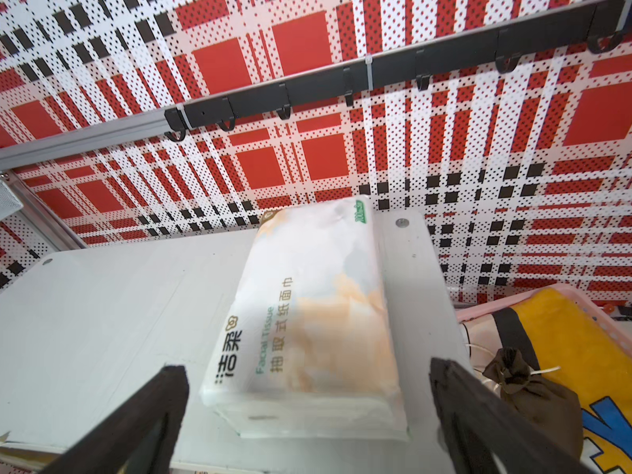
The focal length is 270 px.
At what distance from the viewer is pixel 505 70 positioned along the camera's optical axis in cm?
29.7

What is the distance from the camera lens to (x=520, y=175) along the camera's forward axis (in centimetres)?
41.8

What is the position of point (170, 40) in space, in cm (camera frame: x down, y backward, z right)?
(-24.6, -34.5, -19.6)

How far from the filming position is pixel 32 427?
180 millimetres

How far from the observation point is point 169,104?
40.0 centimetres

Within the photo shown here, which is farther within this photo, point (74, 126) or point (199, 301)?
point (74, 126)

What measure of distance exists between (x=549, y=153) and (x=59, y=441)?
1.960 feet

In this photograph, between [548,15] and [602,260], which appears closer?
[548,15]

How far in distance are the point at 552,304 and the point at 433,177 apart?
0.881 ft

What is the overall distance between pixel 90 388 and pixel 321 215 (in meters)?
0.21

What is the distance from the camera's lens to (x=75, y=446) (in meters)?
0.06

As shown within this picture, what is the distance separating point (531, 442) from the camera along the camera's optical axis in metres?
0.06

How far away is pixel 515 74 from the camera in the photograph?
335 millimetres

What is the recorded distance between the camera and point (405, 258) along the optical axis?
218 millimetres

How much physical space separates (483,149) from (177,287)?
443 mm

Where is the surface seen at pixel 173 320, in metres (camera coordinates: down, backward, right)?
(0.068, -0.227, -0.125)

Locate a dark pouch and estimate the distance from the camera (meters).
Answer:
(528, 385), 0.341 meters

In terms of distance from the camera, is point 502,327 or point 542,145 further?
point 502,327
